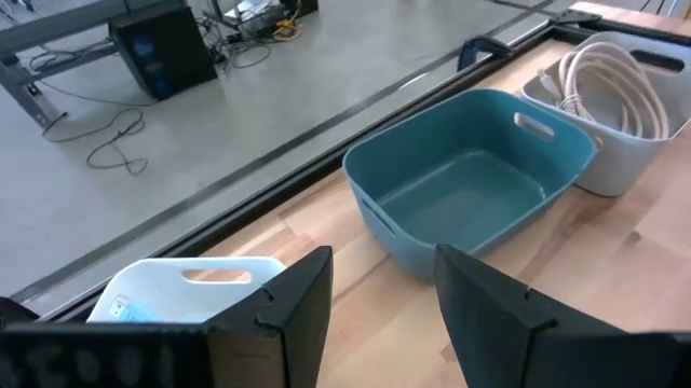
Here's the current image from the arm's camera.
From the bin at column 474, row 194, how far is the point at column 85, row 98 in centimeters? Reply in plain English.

Estimated: 302 cm.

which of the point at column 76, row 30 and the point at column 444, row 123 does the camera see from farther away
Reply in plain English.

The point at column 76, row 30 is the more distant one.

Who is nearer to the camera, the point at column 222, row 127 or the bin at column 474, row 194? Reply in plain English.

It's the bin at column 474, row 194.

